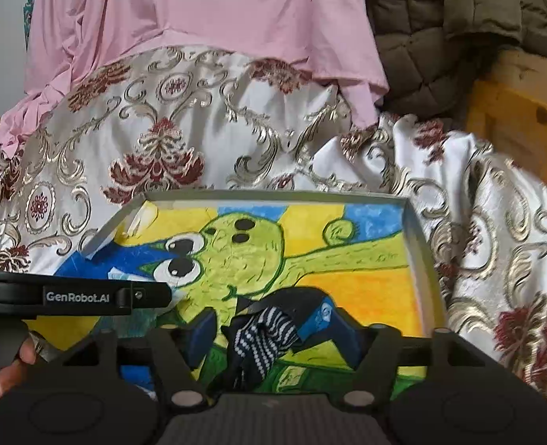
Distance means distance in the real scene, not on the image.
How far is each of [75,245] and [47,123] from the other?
29.6 centimetres

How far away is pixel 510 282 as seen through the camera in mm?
178

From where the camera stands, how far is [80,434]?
0.112 ft

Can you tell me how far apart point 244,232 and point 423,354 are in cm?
27.1

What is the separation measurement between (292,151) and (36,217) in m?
0.406

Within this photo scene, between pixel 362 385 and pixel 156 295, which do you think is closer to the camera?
pixel 362 385

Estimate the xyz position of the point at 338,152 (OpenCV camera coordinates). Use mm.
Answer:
(89, -97, 390)

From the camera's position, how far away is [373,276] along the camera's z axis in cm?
25.8

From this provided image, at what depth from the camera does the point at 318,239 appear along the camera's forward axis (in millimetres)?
310

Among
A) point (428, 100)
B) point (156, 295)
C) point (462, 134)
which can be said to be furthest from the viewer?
point (428, 100)

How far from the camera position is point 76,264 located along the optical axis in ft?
0.883

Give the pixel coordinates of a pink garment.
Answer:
(199, 26)

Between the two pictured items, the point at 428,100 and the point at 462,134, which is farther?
the point at 428,100

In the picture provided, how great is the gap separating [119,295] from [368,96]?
0.485 metres

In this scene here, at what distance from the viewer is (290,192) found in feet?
1.147

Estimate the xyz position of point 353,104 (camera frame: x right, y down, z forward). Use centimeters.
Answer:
(13.8, -20.7, 47.1)

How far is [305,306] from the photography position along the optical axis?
0.201 meters

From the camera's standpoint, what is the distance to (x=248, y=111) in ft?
1.338
